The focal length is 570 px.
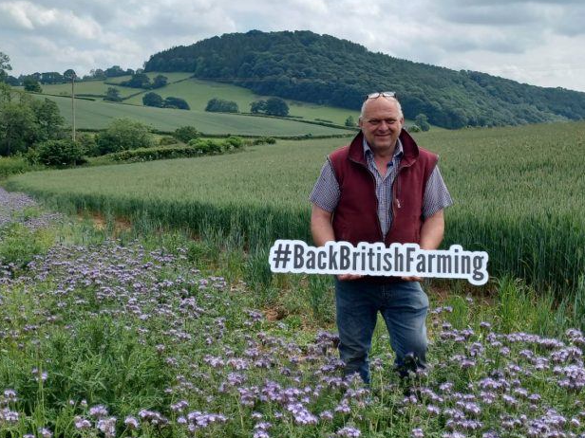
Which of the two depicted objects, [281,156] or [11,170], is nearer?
[281,156]

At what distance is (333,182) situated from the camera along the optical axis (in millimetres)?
4001

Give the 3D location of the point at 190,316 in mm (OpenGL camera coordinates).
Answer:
(-936, -894, -5180)

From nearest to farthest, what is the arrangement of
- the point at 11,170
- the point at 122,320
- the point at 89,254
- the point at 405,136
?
the point at 405,136 → the point at 122,320 → the point at 89,254 → the point at 11,170

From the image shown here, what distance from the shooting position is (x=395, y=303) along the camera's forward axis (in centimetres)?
399

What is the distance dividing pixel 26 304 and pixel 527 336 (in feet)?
14.7

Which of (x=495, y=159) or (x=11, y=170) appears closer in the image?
(x=495, y=159)

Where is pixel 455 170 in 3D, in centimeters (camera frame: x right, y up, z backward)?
(501, 149, -1789)

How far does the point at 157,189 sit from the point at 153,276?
12.9 m

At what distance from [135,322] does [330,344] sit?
169cm

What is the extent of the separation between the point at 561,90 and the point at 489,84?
1211 centimetres

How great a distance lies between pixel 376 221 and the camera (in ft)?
12.8

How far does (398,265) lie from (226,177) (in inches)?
744

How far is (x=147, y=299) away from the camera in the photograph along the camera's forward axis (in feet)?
18.6

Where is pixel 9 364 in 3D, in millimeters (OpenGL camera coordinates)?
(-2041, -1053, -4033)

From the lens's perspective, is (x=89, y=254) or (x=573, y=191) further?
(x=573, y=191)

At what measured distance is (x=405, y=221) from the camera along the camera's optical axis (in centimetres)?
387

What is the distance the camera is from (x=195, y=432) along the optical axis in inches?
126

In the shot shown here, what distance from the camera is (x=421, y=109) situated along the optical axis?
182 ft

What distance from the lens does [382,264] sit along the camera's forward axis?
3634 mm

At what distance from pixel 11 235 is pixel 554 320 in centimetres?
980

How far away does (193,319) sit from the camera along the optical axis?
5249mm

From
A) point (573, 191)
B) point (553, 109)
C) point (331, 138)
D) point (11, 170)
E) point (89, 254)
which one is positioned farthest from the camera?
point (553, 109)
